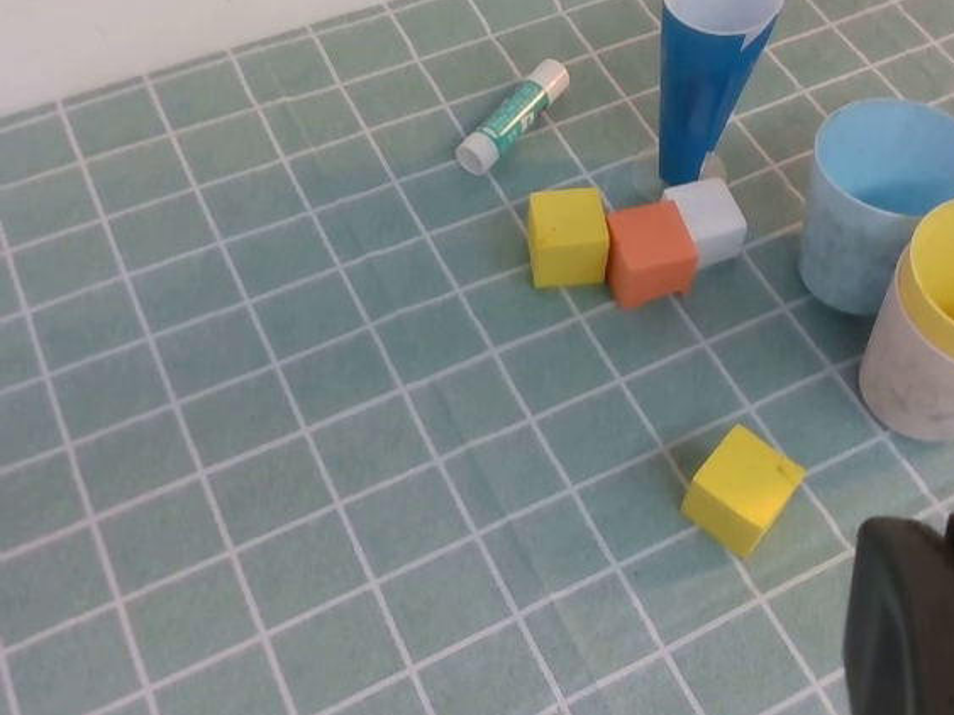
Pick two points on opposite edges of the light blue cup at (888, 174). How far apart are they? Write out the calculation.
Actual size ≈ 9.9 cm
Endpoints: (800, 272), (945, 113)
Size in the image = √((945 - 800)² + (272 - 113)²) = 215 px
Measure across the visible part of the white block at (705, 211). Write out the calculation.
Actual size ≈ 4.4 cm
Endpoints: (691, 183), (729, 258)
Size in the image = √((729 - 691)² + (258 - 183)²) = 84 px
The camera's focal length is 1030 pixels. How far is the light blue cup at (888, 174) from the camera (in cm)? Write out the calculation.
Depth = focal length × actual size / size in the image = 1030 × 9.9 / 215 = 47.4 cm
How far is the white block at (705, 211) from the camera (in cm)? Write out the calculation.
Depth = focal length × actual size / size in the image = 1030 × 4.4 / 84 = 54.0 cm
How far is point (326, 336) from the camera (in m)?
0.503
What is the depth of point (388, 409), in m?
0.482
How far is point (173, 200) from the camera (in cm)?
54.4
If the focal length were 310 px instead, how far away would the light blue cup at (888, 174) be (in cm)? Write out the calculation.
Depth = focal length × actual size / size in the image = 310 × 9.9 / 215 = 14.3 cm
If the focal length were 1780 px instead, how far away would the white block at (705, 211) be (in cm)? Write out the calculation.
Depth = focal length × actual size / size in the image = 1780 × 4.4 / 84 = 93.2 cm
